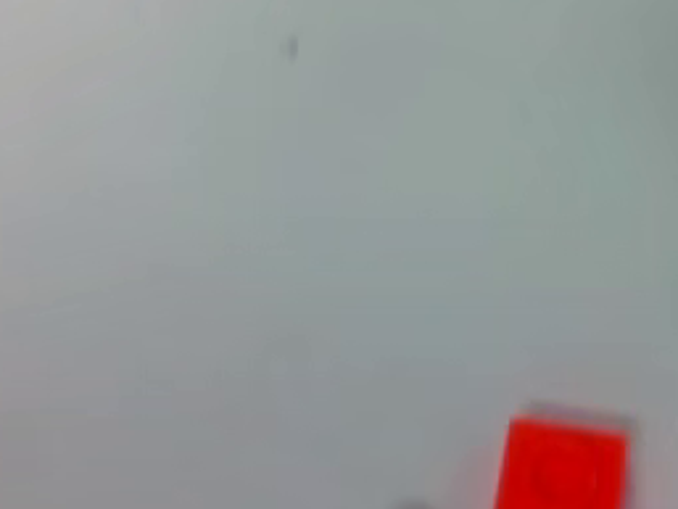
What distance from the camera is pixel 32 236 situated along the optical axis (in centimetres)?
23.1

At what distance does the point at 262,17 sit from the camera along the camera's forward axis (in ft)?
0.796

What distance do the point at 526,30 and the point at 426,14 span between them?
15mm

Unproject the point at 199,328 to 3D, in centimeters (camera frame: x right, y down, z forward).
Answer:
(-1.9, 1.0, 22.3)

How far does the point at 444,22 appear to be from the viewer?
0.784 feet

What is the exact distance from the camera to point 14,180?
23.5 centimetres

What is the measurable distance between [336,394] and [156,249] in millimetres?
34

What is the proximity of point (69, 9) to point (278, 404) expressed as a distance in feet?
0.235

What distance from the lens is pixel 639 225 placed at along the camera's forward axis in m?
0.222

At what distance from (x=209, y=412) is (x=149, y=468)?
0.010m

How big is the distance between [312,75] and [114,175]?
3.2 cm

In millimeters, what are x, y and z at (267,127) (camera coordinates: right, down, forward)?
(-10, -18, 235)

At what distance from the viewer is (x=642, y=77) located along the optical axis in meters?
0.232

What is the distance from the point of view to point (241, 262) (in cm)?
22.6

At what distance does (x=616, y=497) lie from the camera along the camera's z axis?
198 millimetres

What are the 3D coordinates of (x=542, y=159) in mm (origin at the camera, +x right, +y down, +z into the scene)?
(29, -14, 228)

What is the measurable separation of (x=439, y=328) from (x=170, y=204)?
43 mm

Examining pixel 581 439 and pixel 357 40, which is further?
pixel 357 40

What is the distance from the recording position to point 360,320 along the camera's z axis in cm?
22.1
